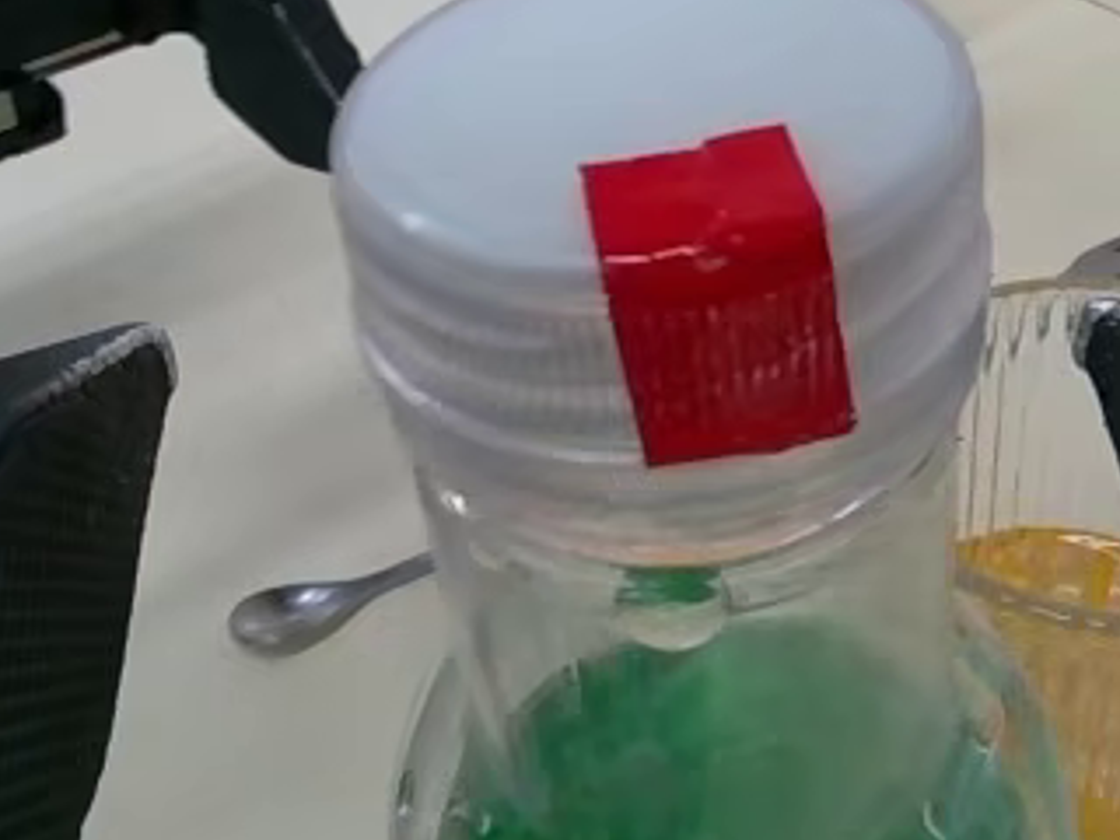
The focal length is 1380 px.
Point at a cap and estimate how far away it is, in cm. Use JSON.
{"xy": [561, 344], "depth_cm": 6.9}
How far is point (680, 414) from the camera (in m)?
0.070
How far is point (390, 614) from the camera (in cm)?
29.5
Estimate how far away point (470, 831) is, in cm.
10.6
